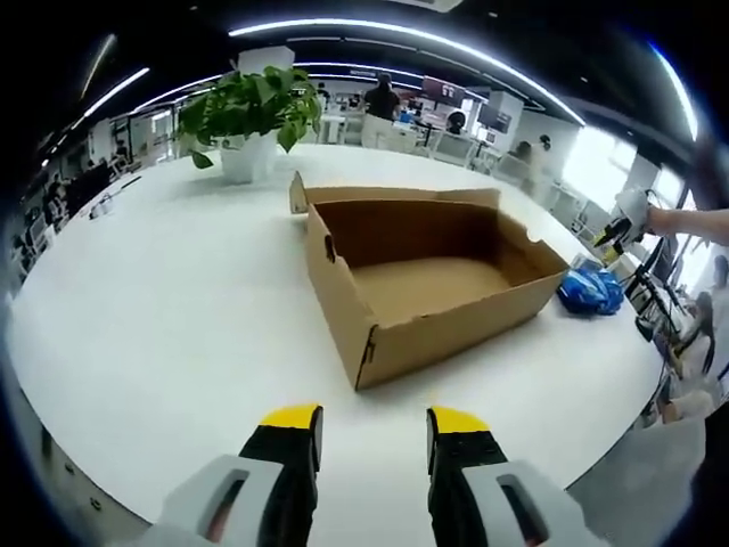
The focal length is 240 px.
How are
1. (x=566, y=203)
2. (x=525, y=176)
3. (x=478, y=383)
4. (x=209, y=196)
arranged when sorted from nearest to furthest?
(x=478, y=383), (x=209, y=196), (x=525, y=176), (x=566, y=203)

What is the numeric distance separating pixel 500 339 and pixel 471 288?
81 mm

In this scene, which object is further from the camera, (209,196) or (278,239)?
(209,196)

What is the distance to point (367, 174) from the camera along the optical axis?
591mm

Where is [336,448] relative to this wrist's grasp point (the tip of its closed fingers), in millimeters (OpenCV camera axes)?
(-26, 61, 25)

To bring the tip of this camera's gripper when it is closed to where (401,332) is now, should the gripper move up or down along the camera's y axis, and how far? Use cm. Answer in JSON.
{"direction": "up", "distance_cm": 2.9}

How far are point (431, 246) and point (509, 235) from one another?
0.13 m

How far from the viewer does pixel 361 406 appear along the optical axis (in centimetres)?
17.8

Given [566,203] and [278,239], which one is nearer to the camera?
[278,239]

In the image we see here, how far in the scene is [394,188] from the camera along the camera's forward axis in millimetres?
405

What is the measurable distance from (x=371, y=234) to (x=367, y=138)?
2.75m

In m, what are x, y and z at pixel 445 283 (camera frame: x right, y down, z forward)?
(0.092, -0.017, 0.301)

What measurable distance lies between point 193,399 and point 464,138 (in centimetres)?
283.1

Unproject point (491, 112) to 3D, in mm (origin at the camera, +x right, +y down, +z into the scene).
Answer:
(1655, -2621, 2350)

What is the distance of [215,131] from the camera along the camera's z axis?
1.057 feet

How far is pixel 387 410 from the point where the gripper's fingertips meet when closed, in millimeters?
69

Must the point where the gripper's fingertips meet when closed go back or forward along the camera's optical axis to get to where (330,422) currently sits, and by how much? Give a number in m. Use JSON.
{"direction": "forward", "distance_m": 0.039}

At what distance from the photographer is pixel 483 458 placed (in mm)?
62

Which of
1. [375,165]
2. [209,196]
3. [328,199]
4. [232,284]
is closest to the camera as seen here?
[232,284]

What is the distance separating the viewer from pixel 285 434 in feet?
0.24

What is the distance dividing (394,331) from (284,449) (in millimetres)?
91

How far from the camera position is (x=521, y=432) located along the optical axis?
0.17 m

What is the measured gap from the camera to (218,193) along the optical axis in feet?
1.37

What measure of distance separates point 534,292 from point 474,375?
0.11 meters

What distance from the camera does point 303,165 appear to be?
0.60 metres

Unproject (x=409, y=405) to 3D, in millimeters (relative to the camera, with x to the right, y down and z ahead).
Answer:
(29, 90, 184)

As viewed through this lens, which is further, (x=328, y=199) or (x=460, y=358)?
(x=328, y=199)
